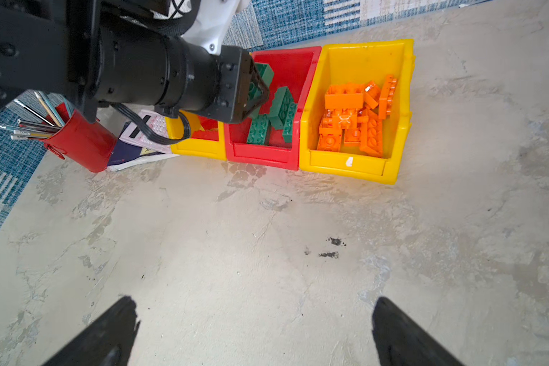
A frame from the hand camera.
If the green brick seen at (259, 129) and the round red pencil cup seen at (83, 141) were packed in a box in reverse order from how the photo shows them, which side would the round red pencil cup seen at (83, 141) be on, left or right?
right
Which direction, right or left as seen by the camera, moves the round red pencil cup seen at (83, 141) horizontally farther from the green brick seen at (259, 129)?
left
